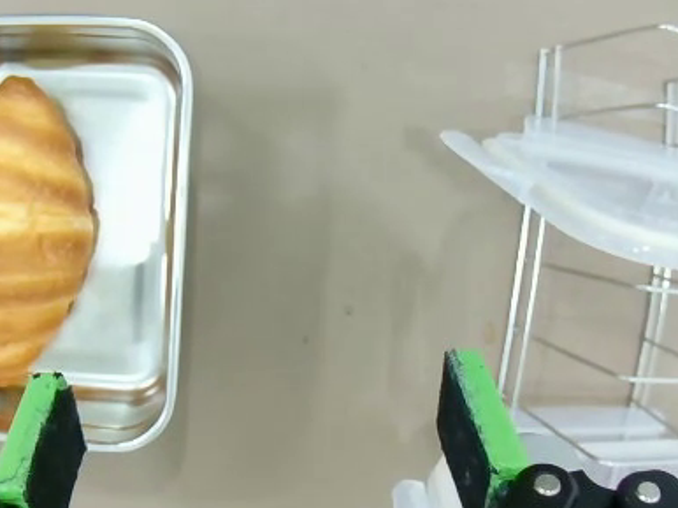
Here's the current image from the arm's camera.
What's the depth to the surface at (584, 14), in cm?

By my estimate, the surface at (584, 14) is 33.5 centimeters from the camera.

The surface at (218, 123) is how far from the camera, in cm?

The distance between the lens and the surface at (218, 123) is 30.5 centimeters.

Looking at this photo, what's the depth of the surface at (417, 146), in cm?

Seen from the camera, the surface at (417, 146) lies at a depth of 32.3 centimeters.

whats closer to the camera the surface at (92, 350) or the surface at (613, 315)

For the surface at (92, 350) versus the surface at (613, 315), closer to the camera is the surface at (92, 350).

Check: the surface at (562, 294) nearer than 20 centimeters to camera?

no

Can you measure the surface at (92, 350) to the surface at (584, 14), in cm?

The direct distance between the surface at (92, 350) and the surface at (584, 14) works out to 32.8 centimeters.

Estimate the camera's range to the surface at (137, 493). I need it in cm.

Relative to the camera, the surface at (137, 493) sits at a depth of 31.0 centimeters.

